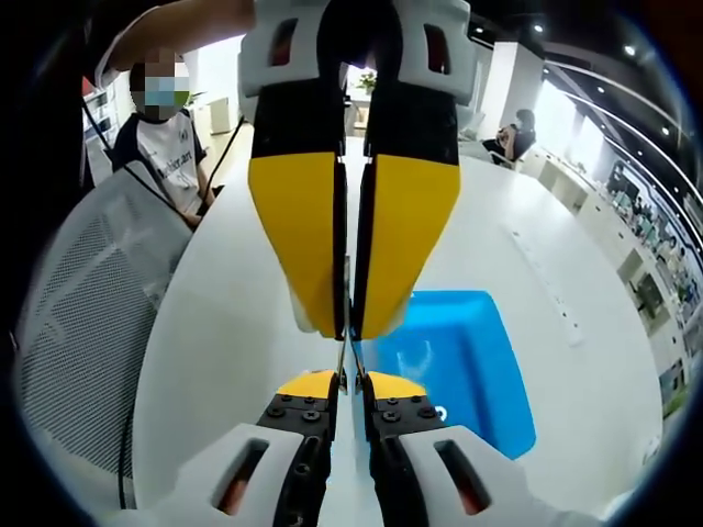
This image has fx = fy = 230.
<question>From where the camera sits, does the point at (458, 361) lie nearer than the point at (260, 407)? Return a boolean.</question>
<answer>False</answer>
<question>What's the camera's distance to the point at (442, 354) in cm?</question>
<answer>21.5 centimeters</answer>
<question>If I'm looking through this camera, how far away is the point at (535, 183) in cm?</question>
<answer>72.9 centimeters</answer>
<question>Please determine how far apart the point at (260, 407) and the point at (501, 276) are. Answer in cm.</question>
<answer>35.7 centimeters</answer>
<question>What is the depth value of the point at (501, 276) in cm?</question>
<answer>30.7 centimeters</answer>
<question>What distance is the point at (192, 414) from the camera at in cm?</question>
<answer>14.2 centimeters</answer>
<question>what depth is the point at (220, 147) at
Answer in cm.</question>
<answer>242.3 centimeters</answer>
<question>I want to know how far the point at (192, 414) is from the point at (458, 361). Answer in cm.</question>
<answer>26.6 centimeters</answer>
